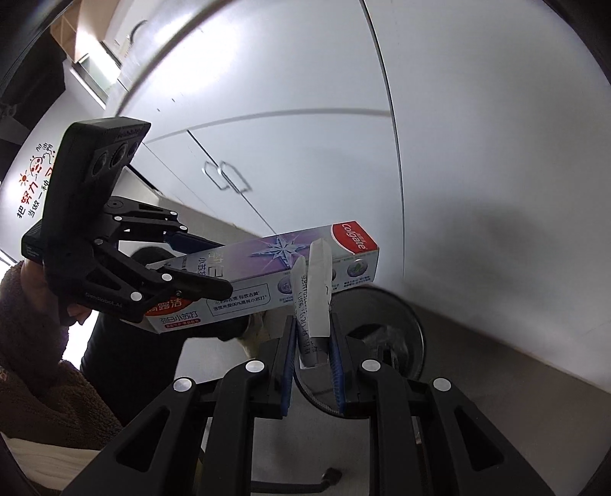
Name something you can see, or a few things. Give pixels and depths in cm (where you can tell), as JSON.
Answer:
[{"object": "brown fleece sleeve", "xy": [34, 343]}, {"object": "wall sticker", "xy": [34, 183]}, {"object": "paper slip", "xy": [316, 298], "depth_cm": 12.2}, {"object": "box", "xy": [275, 267], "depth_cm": 17.3}]

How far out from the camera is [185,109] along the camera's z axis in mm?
286

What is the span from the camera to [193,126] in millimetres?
332

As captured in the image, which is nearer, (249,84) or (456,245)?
(249,84)

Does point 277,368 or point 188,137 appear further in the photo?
point 188,137

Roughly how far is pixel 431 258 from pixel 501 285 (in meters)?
0.119

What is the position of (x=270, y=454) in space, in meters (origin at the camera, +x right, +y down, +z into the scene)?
(-0.129, 0.683, 0.615)

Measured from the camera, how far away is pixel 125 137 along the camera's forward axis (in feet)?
0.313

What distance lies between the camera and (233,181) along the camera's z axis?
48.3 cm

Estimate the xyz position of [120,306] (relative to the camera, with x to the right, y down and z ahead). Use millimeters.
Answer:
(-103, 25, 97)

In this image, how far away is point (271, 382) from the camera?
0.077 meters

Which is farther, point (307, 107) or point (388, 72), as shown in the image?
point (307, 107)

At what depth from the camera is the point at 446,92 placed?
107 mm

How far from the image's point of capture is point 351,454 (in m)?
0.534

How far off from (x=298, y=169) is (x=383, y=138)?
6.02 inches

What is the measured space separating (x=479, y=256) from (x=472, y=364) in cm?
46.8

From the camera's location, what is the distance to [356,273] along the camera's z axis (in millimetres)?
201

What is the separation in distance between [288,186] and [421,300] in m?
0.383
